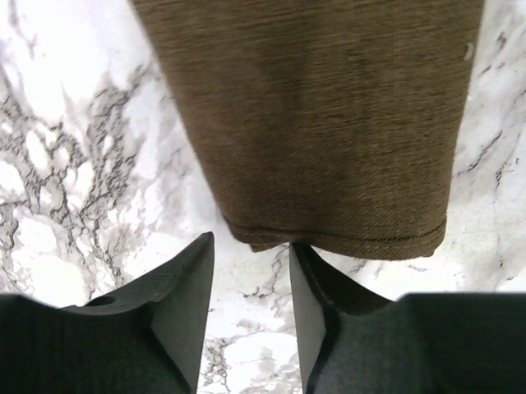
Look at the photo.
lateral correction for the cloth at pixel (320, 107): Right
the cloth camera range: 8.5 centimeters
